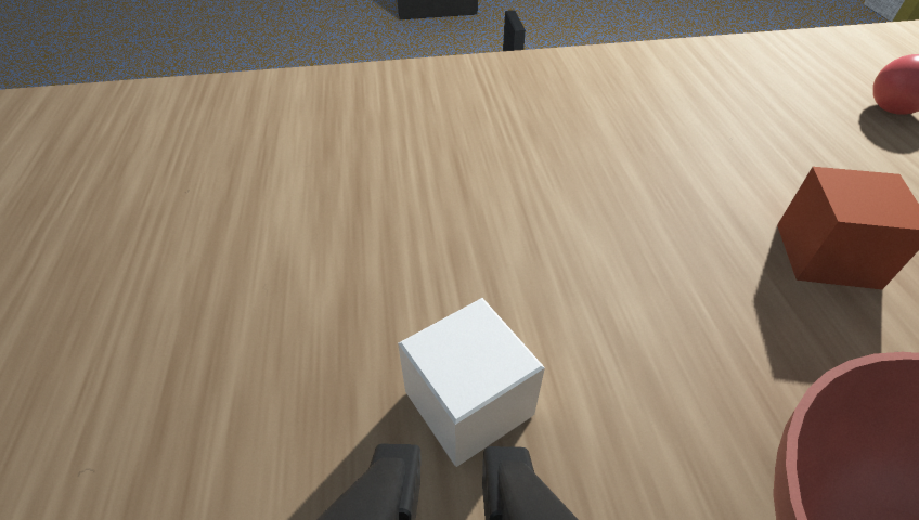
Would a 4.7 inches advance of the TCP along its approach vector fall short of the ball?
yep
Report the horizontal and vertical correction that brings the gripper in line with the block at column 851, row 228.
7.2 inches to the right and 1.9 inches up
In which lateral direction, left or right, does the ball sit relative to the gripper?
right
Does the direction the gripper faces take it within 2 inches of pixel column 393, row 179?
nope
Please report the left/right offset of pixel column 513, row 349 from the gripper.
0.9 inches to the right
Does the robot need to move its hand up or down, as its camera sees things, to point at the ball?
up
